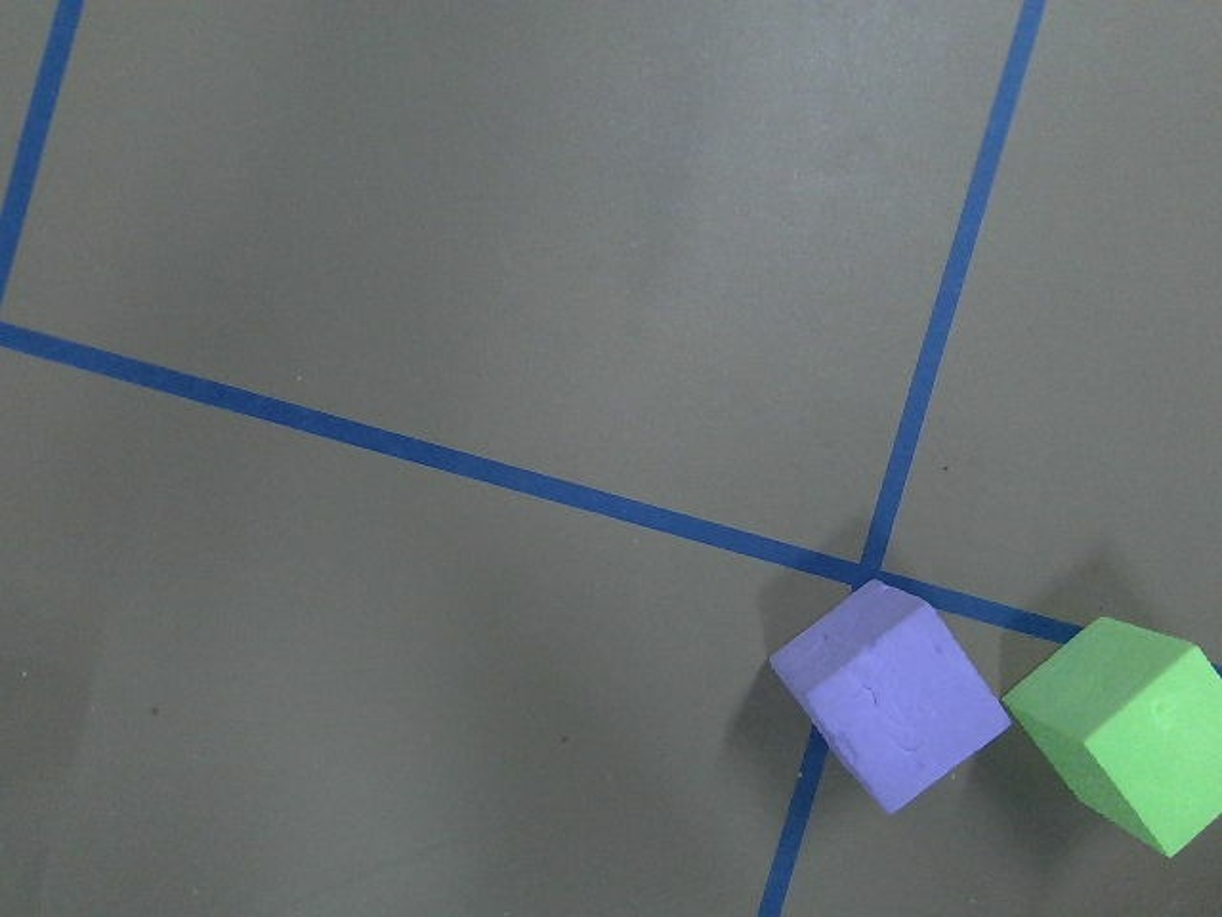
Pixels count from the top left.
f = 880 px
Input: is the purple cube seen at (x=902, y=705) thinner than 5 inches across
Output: yes
